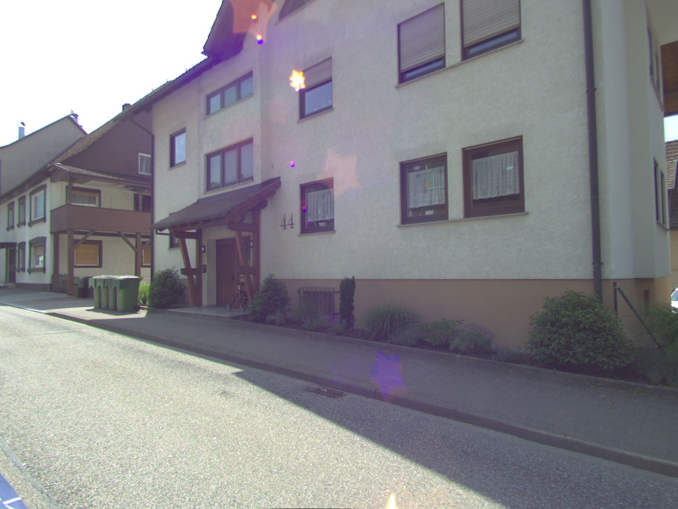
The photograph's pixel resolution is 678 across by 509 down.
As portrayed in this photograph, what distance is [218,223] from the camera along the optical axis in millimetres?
10393

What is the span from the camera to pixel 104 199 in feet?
73.4

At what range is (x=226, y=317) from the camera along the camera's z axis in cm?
1042

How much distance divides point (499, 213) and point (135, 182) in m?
19.4

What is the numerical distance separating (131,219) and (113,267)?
358 cm

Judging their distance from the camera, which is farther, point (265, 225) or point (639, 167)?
point (265, 225)

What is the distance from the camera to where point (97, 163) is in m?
22.1

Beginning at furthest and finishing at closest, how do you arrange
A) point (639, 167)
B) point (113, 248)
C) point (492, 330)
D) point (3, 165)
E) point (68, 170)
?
1. point (3, 165)
2. point (113, 248)
3. point (68, 170)
4. point (639, 167)
5. point (492, 330)

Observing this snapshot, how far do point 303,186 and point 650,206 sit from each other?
23.2ft

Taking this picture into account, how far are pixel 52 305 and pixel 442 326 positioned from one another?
16.7 meters

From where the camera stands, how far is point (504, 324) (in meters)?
7.30

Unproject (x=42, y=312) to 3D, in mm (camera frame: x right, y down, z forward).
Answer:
(-10337, 1962, 14123)

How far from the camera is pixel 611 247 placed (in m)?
6.39

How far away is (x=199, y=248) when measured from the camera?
42.1 ft

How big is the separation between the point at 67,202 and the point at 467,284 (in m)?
18.5

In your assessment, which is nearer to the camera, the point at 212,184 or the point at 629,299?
the point at 629,299

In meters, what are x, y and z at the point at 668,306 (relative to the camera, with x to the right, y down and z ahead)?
(4.10, 0.62, 5.54)

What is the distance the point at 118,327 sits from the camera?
10.2 m

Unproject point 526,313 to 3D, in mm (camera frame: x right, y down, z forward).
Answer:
(3046, 929, 7115)

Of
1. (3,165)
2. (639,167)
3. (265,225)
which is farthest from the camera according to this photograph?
(3,165)

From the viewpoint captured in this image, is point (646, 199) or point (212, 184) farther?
point (212, 184)

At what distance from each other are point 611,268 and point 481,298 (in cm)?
197

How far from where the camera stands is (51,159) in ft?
108
